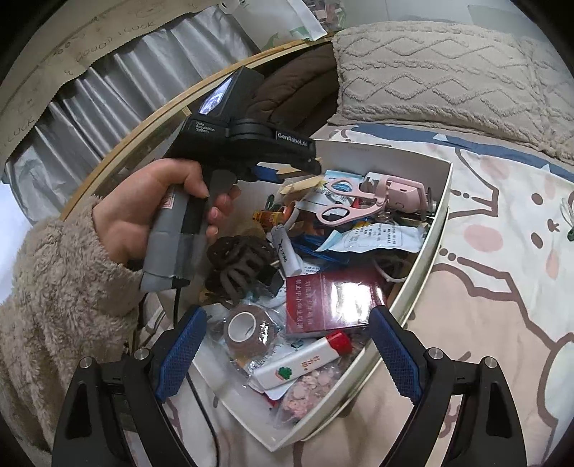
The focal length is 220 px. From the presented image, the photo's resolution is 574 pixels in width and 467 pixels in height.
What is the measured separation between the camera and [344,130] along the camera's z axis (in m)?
0.465

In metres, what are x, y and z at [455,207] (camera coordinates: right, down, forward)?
(0.256, -0.062, 0.267)

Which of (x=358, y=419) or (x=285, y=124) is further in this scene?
(x=285, y=124)

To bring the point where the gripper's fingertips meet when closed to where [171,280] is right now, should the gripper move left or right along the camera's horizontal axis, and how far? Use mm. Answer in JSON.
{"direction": "left", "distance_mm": 87}

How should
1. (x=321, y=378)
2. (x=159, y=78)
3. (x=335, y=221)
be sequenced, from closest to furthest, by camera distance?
(x=321, y=378), (x=335, y=221), (x=159, y=78)

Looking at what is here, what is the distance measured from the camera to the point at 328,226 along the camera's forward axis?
0.246 m

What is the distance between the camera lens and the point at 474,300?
178mm

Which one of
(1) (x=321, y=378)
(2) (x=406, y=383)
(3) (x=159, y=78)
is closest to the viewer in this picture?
(2) (x=406, y=383)

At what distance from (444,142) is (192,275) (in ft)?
1.645

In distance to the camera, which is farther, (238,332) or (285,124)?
(285,124)

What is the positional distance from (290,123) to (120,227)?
52.6cm

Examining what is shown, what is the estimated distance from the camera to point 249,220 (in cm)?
34.4

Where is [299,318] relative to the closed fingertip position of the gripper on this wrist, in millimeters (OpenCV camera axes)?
(7, 22, 50)

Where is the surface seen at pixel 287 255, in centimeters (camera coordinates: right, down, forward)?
(-0.2, 0.9, 24.5)

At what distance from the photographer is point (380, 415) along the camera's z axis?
0.155 metres

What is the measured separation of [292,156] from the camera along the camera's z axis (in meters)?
0.188

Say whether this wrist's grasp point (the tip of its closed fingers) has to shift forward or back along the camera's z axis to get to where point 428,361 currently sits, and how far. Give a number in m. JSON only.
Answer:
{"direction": "back", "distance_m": 0.064}

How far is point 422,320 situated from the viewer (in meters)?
0.203

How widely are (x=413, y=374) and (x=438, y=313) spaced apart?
181mm

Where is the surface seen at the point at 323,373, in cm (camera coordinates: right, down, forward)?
(2.8, 10.2, 15.9)

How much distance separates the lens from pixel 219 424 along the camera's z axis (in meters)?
0.198

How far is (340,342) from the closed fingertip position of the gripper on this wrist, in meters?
0.063

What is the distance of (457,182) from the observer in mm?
285

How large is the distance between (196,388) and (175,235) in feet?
0.737

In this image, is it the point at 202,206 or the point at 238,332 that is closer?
the point at 202,206

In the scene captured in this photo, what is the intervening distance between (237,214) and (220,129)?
196 mm

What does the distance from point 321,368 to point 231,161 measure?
18.2 cm
